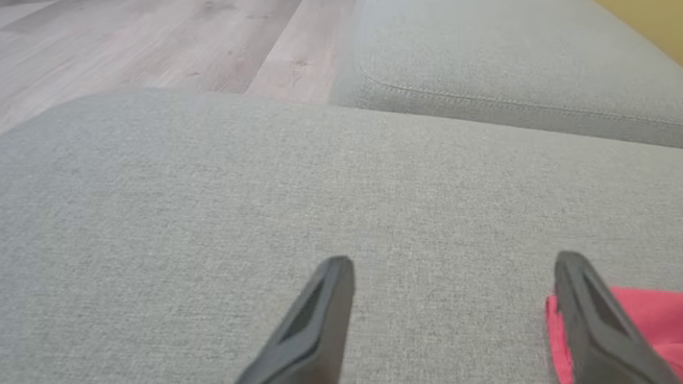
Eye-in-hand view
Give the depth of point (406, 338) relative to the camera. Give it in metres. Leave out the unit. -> 0.225
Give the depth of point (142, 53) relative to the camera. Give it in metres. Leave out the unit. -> 1.565
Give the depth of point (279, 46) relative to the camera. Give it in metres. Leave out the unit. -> 1.725
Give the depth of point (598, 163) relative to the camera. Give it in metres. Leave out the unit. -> 0.377
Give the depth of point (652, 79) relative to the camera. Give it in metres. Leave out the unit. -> 0.647
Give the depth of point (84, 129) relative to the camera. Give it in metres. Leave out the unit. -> 0.406
